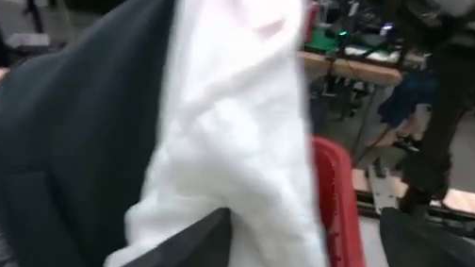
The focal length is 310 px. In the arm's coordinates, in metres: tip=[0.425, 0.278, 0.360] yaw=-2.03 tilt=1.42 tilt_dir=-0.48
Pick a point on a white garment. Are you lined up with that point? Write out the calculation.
White garment: at (231, 162)
Where the gripper would land if lowered straight down: (305, 223)
Offset right in the picture: about -0.028 m
Offset up in the picture: about 0.003 m
Picture right, in the arm's axes = (cos(yaw), sin(yaw)) = (cos(-2.03), sin(-2.03)) = (-0.443, -0.896)
Picture up, in the arm's axes = (-sin(yaw), cos(yaw)) = (0.896, -0.443)
Move = offset right * picture right + offset up * picture up = -0.028 * (-0.443, -0.896) + 0.003 * (0.896, -0.443) = (0.015, 0.024) m
Goal = tip + move = (0.425, 0.278) + (0.015, 0.024) = (0.440, 0.302) m
Distance to move = sqrt(0.015^2 + 0.024^2) = 0.028 m
Lined up (within 0.02 m)? 0.028 >= 0.02, so no
